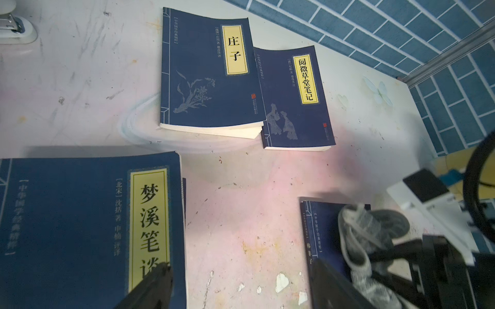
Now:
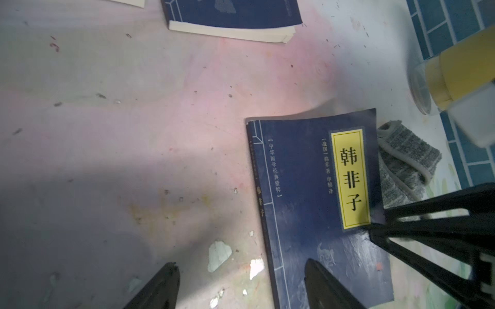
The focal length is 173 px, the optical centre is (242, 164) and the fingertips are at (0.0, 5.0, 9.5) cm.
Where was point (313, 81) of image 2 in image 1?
[341, 174]
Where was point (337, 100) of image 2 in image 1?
[358, 187]
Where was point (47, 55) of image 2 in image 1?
[218, 165]
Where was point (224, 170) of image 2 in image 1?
[286, 229]
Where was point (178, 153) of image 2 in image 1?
[264, 216]
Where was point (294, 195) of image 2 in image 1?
[328, 252]
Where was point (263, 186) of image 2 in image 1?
[312, 243]
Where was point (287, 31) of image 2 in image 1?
[326, 147]
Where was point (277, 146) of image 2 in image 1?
[319, 218]
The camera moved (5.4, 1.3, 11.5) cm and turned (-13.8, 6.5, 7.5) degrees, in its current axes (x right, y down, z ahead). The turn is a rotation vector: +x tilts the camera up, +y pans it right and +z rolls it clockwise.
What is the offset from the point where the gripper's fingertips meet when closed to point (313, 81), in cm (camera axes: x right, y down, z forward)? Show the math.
Same point in image 1: (341, 174)
Lens distortion: small, but non-square pixels can throw off triangulation
Estimated depth ≈ 21.0 cm
Right of the camera ≈ 8.7 cm
Down from the camera ≈ -9.4 cm
From the fingertips = (right, down, depth) - fingertips = (8.7, -9.4, 21.0) - (0.0, 5.0, 9.5) = (8.7, -14.4, 11.5) cm
Between the fingers? no
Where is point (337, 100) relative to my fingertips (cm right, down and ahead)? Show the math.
Same point in image 1: (358, 187)
Lens distortion: small, but non-square pixels can throw off triangulation
Estimated depth ≈ 22.7 cm
Right of the camera ≈ 12.5 cm
Down from the camera ≈ -7.9 cm
From the fingertips = (right, down, depth) - fingertips = (12.5, -7.9, 22.7) - (0.0, 5.0, 9.5) = (12.5, -12.9, 13.2) cm
Between the fingers? no
